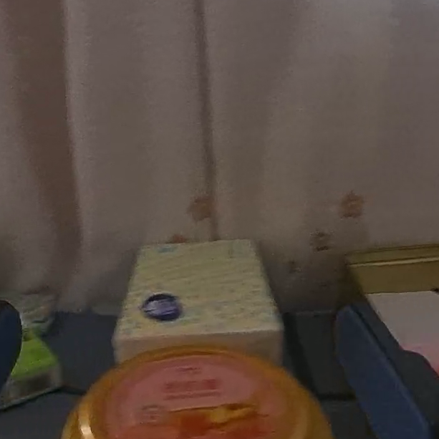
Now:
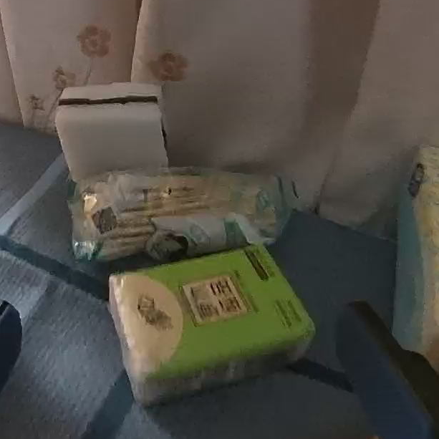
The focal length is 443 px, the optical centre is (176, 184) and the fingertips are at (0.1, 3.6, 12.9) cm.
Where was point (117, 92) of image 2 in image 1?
out of view
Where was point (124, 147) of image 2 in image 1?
out of view
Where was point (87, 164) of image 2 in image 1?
out of view
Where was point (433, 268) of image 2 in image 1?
[120, 308]
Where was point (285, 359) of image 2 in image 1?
[49, 386]
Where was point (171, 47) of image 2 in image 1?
out of view
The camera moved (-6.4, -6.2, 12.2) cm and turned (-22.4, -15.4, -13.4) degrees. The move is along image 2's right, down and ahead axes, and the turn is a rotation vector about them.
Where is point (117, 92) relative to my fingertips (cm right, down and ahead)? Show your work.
Same point in image 1: out of view, so can't triangulate
Depth by eye ≈ 21.9 cm
Right of the camera ≈ -3.0 cm
Down from the camera ≈ -4.7 cm
Offset = (right, down, depth) - fingertips = (-3.0, -4.7, 21.9) - (0.1, 3.6, 12.9) = (-3.1, -8.3, 9.0) cm
If I closed now, would that point be between the fingertips? no
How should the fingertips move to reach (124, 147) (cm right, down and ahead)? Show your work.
Same point in image 1: out of view, so can't triangulate
Depth by eye ≈ 21.9 cm
Right of the camera = (x - centre x) · depth / focal length = (124 - 176) · 21.9 / 443 = -2.6 cm
Down from the camera = (y - centre y) · depth / focal length = (147 - 184) · 21.9 / 443 = -1.8 cm
Offset = (right, down, depth) - fingertips = (-2.6, -1.8, 21.9) - (0.1, 3.6, 12.9) = (-2.7, -5.4, 9.0) cm
If I closed now, would that point be between the fingertips? no
